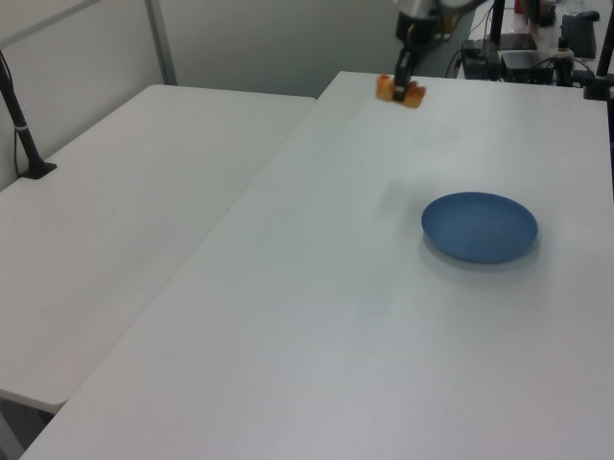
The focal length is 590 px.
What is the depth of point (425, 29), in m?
1.10
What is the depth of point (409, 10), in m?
1.08
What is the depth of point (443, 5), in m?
0.96
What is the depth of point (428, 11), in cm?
107.3
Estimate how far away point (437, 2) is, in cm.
96.7
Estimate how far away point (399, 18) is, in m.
1.12
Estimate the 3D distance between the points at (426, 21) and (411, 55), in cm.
6.6
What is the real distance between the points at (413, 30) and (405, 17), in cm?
2.9
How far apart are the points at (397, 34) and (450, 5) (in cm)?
19.1
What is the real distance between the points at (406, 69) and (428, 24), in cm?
9.0
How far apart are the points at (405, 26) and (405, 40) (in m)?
0.03
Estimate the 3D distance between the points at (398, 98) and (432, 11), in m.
0.20
